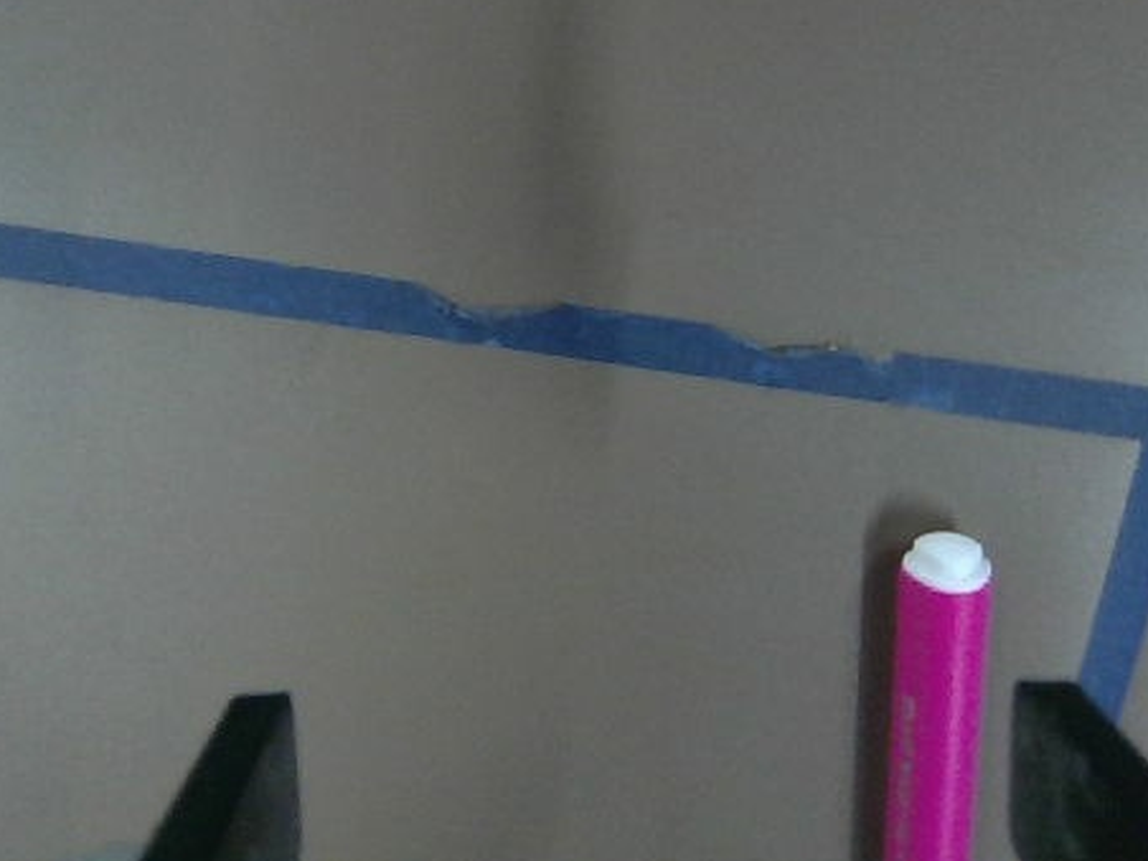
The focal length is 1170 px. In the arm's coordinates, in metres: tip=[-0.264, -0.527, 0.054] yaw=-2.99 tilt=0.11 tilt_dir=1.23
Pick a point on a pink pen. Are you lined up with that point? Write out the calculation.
Pink pen: at (941, 656)
Spot straight below the gripper: (641, 549)
Offset right in the image ≈ 0.052 m
Offset up in the image ≈ -0.016 m
Image right, in the arm's axes = (cos(yaw), sin(yaw)) = (cos(-2.99), sin(-2.99)) = (-0.989, -0.151)
Image up, in the arm's axes = (-sin(yaw), cos(yaw)) = (0.151, -0.989)
Move = offset right × image right + offset up × image up = 0.052 × (-0.989, -0.151) + (-0.016) × (0.151, -0.989) = (-0.054, 0.008) m
Goal = tip + move = (-0.264, -0.527) + (-0.054, 0.008) = (-0.318, -0.519) m
Length of the move = √((-0.054)² + 0.008²) = 0.055 m
Lined up (within 0.02 m)? 0.055 ≥ 0.02, so no
